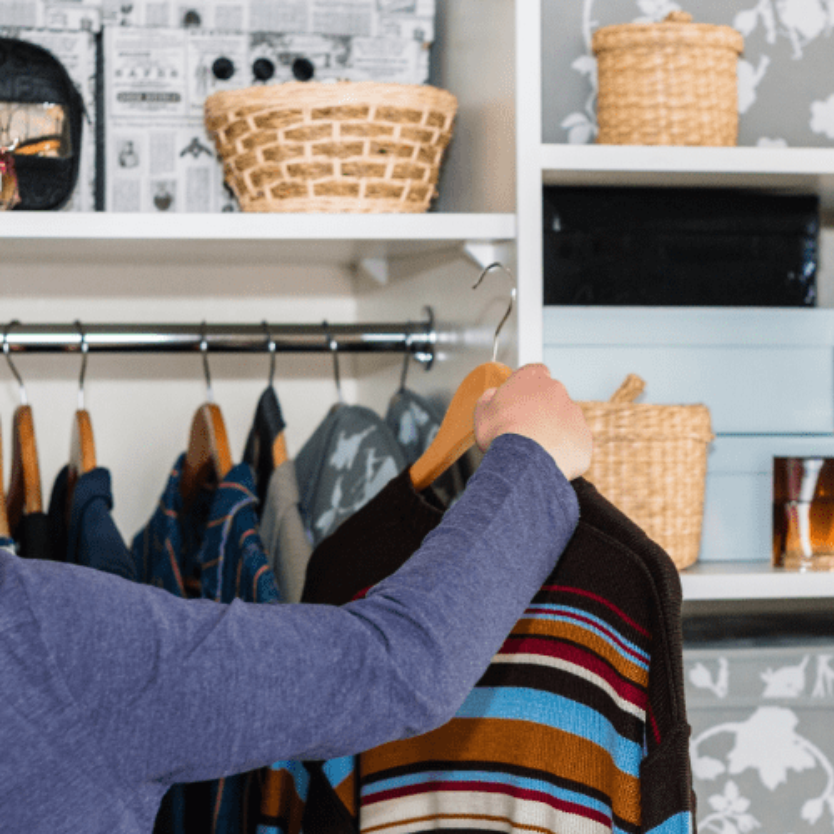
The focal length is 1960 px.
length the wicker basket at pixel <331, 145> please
0.21 m
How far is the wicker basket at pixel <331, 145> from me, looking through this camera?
1.77 m
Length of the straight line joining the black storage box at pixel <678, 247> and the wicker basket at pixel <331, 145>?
0.37 m
